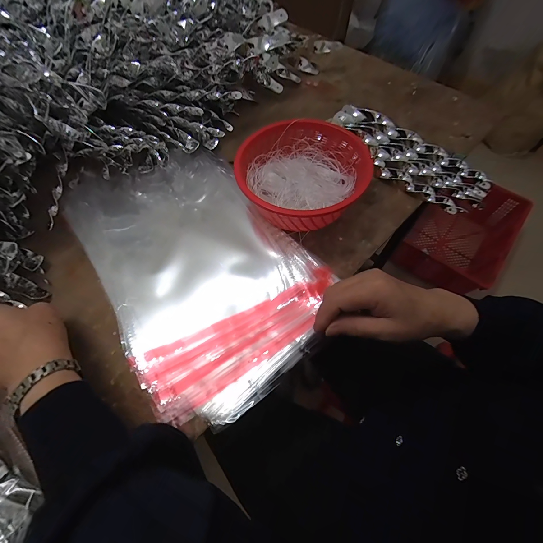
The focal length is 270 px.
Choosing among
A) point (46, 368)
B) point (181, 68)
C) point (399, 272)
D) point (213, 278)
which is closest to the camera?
point (46, 368)

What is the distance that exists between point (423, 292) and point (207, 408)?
25.7cm

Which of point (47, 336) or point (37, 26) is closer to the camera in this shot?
point (47, 336)

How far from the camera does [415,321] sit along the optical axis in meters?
0.25

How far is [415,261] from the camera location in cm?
109.1

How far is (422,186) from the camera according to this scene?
0.42 metres

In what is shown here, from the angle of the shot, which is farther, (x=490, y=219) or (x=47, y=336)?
(x=490, y=219)

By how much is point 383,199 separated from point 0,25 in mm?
612

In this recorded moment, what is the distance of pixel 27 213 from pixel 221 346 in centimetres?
38.0

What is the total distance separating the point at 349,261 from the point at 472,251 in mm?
1206

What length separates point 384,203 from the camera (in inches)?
16.67

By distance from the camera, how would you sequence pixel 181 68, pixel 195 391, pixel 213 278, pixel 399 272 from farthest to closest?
pixel 399 272
pixel 181 68
pixel 213 278
pixel 195 391

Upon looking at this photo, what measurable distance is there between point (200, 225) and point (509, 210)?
1374 millimetres

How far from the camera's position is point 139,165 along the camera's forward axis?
46.8cm

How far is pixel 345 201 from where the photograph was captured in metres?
0.33

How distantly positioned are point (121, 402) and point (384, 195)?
462 millimetres

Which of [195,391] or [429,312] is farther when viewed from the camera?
[195,391]

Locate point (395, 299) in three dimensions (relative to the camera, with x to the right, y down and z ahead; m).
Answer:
(0.114, 0.026, 0.246)

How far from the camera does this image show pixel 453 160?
44.9 centimetres

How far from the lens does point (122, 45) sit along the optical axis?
39.4cm

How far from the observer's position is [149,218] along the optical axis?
44.2cm

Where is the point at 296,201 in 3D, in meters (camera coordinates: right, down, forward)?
(0.036, -0.103, 0.397)

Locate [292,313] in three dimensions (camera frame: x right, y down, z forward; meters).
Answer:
(0.027, 0.052, 0.334)
